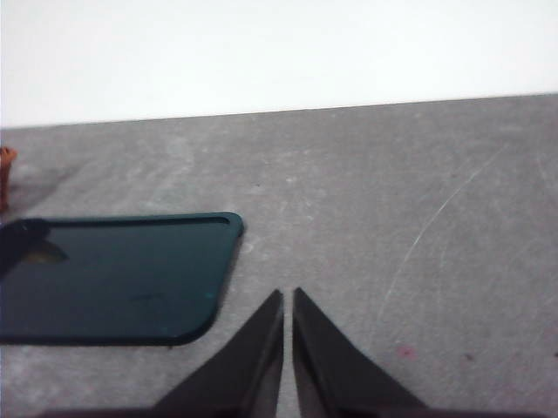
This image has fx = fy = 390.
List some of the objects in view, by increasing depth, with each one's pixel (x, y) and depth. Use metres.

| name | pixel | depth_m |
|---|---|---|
| dark green tray | [144, 279] | 0.332 |
| orange-brown object | [7, 155] | 0.454 |

